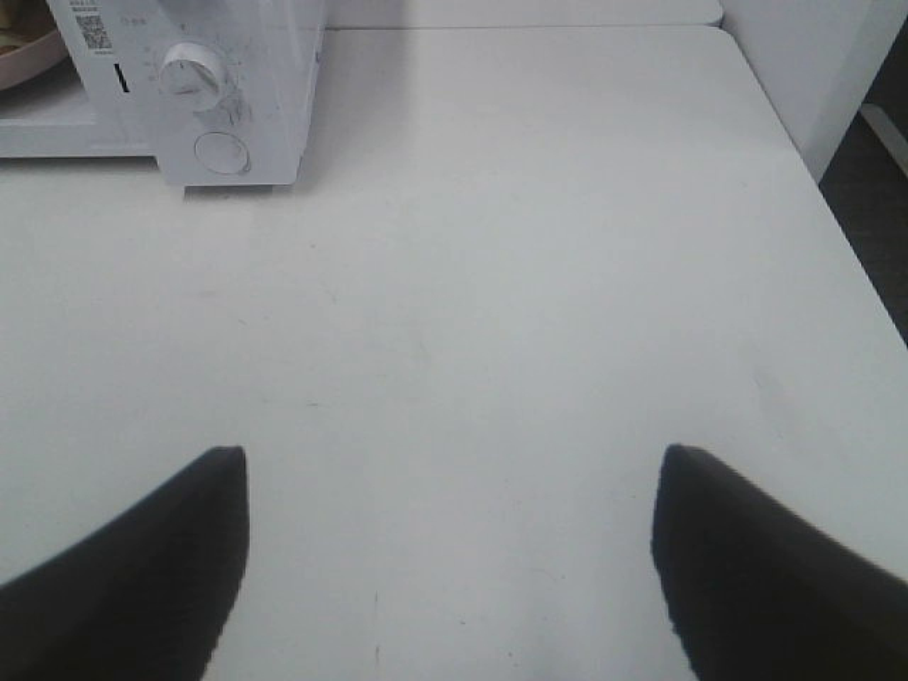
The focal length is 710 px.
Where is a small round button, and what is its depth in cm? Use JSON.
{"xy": [222, 152], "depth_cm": 48.9}
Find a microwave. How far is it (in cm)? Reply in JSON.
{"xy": [200, 85], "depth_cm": 43.0}
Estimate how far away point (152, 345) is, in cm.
44.3
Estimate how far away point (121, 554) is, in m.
0.082
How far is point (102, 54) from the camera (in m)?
0.430
